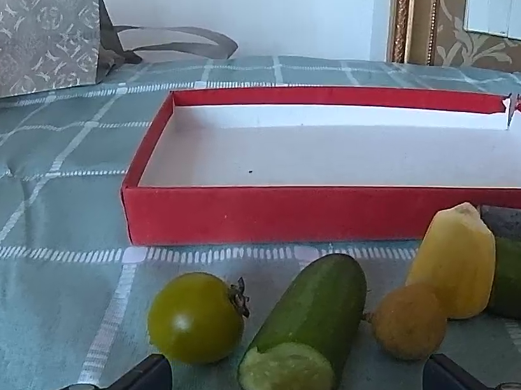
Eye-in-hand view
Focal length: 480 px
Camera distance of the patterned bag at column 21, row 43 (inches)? Maybe 18.0 in.
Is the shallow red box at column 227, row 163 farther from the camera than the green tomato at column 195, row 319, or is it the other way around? It's the shallow red box.
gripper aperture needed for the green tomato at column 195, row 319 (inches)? Somewhere near 1.4 in.
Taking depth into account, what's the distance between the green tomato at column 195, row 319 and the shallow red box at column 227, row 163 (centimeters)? I'd say 18.1 cm.
